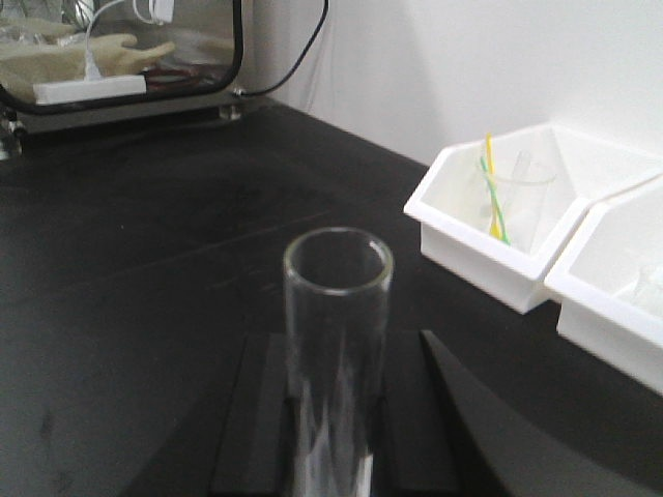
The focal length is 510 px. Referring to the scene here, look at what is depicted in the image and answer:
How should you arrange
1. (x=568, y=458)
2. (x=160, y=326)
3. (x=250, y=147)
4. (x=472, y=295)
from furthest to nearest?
(x=250, y=147) > (x=472, y=295) > (x=160, y=326) > (x=568, y=458)

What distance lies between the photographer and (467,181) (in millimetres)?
541

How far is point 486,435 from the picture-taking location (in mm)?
73

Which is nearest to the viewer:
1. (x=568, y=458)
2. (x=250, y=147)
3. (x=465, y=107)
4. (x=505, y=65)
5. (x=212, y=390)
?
(x=568, y=458)

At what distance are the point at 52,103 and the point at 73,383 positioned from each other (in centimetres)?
54.3

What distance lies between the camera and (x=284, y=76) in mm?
1033

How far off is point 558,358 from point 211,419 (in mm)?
437

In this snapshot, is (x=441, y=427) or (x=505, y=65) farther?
(x=505, y=65)

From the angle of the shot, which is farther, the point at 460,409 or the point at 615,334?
the point at 615,334

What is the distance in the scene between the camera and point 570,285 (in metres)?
0.416

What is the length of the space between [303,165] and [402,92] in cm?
19.6

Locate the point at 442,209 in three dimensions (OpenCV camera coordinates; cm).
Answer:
(11.6, -2.3, 53.3)

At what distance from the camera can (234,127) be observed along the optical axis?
990 mm

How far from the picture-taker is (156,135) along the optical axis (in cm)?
92.3

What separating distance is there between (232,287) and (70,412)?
0.189m

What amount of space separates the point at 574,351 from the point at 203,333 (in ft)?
1.078

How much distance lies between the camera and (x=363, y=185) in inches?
30.45

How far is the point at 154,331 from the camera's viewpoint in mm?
449

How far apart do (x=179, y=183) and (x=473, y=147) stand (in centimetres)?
42.0

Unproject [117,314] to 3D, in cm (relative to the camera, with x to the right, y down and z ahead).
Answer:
(-19.2, 7.5, 46.7)

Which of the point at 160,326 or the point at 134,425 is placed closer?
the point at 134,425

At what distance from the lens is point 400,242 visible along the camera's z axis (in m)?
0.627

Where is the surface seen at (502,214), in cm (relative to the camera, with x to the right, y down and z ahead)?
(18.5, -1.8, 55.4)
